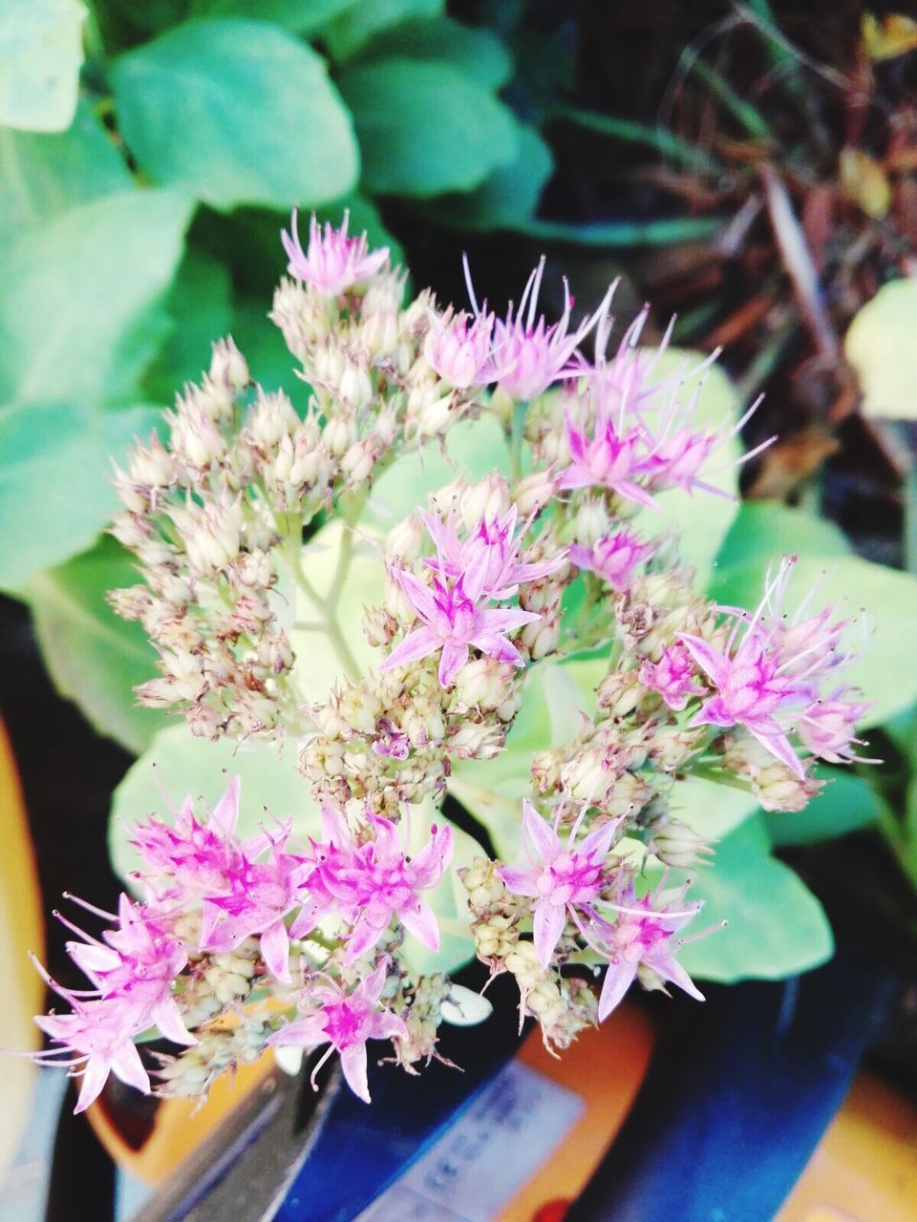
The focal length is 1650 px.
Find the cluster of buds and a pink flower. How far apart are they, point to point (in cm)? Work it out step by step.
Cluster of buds: pixel (431, 680), depth ≈ 12.9 cm
Pink flower: pixel (772, 673), depth ≈ 12.8 cm
Offset across the image ≈ 2.7 cm
Depth offset = 12.9 - 12.8 = 0.1 cm
Total distance = √(offset across the image² + depth offset²) = √(2.7² + 0.1²) = 2.7 cm
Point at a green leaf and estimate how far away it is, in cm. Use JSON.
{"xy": [236, 115], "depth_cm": 17.6}
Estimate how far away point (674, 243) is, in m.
0.228
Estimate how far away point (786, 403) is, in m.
0.217
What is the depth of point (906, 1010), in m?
0.178
